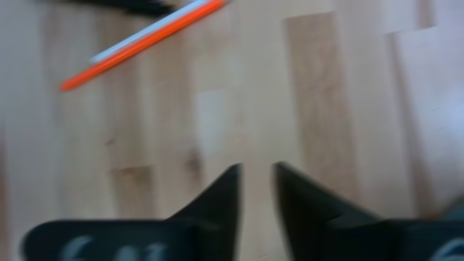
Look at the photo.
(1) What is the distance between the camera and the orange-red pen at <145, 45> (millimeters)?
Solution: 209 millimeters
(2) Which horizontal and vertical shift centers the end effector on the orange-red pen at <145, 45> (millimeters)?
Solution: 90 millimeters to the left; 57 millimeters up
